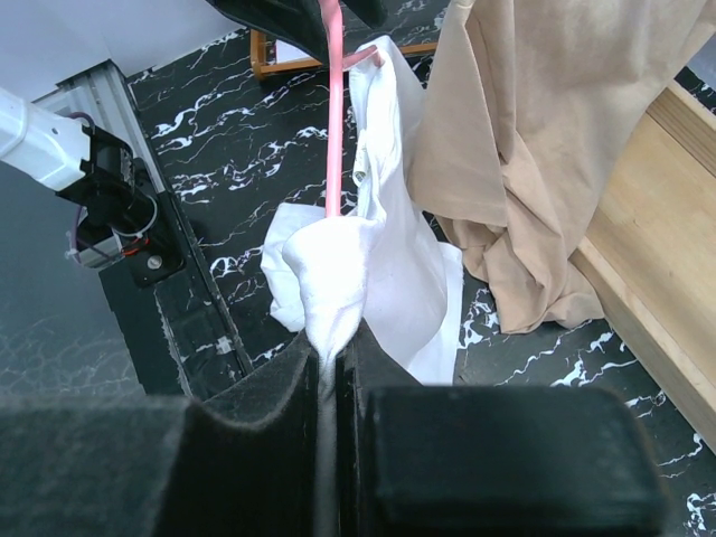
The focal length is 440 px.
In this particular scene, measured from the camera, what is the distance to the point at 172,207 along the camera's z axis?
603 millimetres

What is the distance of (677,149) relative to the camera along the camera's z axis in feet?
1.805

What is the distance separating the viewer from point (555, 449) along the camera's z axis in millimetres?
32

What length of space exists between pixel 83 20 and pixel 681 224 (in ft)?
2.842

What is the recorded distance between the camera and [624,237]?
51.9 cm

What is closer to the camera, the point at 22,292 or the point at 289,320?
the point at 289,320

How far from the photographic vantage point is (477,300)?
518 mm

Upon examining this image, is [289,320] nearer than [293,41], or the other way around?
[293,41]

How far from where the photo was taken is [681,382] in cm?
42.9

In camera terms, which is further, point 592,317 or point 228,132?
point 228,132

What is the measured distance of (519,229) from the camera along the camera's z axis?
46.8 cm

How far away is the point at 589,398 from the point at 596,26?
409 mm

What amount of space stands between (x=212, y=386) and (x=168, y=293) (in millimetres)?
138

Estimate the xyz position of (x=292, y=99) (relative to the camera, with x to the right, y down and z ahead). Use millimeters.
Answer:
(-98, -258, 651)

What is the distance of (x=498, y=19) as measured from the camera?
0.273m

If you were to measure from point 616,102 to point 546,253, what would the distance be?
0.167 metres

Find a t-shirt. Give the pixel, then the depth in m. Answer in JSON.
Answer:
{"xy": [537, 147], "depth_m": 0.458}

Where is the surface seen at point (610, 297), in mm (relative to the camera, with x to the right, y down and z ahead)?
(268, 26, 466)
